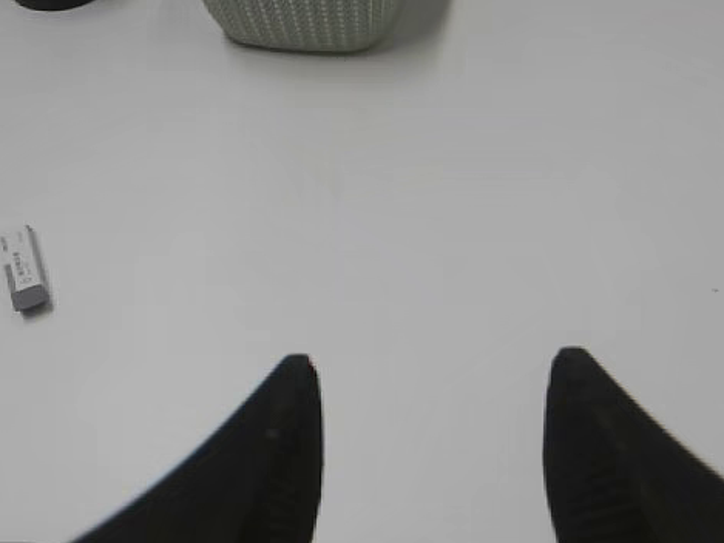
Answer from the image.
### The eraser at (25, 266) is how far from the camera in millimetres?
402

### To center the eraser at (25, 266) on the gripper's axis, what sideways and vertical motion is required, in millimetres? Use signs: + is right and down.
[-213, 99]

